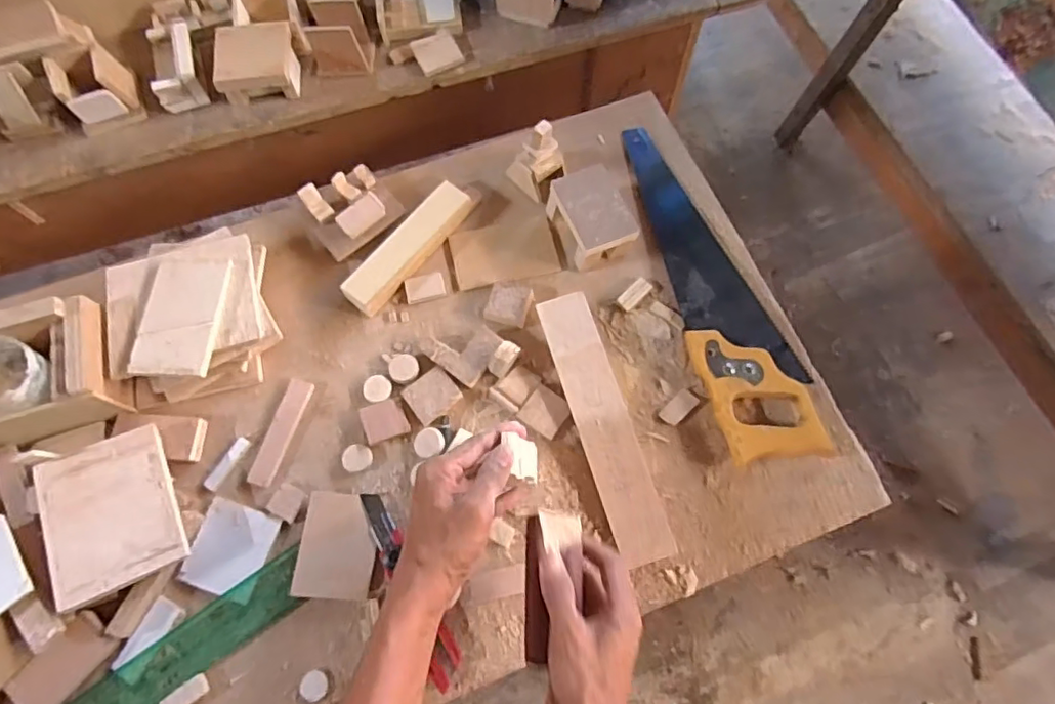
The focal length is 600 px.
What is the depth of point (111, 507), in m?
0.52
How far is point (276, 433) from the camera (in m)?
0.58
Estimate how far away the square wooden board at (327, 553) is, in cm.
54.4
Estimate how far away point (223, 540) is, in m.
0.54
